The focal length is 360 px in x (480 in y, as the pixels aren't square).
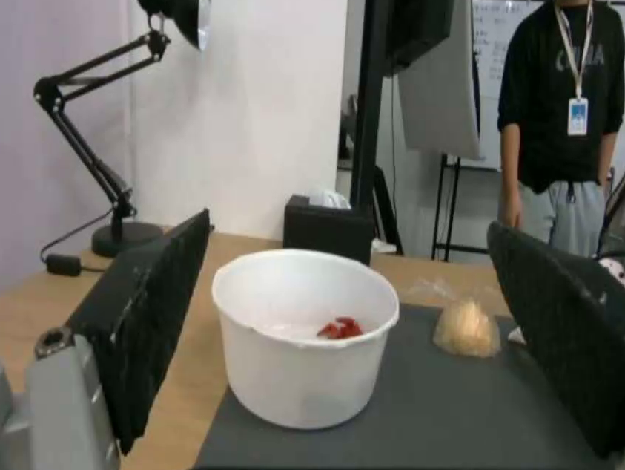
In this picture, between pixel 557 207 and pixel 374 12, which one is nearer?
pixel 374 12

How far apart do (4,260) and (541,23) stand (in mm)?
2104

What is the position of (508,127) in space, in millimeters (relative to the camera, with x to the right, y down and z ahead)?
(908, -375, 1636)

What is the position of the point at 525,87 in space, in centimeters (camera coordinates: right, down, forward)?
(97.2, -50.6, 160.6)

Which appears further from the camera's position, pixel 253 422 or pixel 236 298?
pixel 236 298

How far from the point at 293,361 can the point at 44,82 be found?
738 millimetres

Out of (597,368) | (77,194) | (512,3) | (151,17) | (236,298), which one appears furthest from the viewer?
(512,3)

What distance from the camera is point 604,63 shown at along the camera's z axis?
4.928ft

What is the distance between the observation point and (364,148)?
1020 mm

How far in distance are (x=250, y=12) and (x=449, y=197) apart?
230.0cm

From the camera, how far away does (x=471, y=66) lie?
1.656 m

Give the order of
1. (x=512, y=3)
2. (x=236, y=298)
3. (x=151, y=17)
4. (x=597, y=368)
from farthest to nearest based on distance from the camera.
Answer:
(x=512, y=3), (x=151, y=17), (x=236, y=298), (x=597, y=368)

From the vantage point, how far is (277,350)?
36.8cm

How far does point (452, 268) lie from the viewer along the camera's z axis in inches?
34.31

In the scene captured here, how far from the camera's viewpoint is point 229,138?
92.3 cm

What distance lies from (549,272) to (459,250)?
270.8cm

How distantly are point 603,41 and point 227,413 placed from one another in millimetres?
1886

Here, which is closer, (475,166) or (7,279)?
(7,279)

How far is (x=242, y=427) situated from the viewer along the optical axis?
0.403 metres

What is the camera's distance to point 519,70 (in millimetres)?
1621

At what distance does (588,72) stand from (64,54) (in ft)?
6.285

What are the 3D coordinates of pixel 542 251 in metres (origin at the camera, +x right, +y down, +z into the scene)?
(0.067, 0.004, 0.103)

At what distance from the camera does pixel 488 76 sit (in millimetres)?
2587
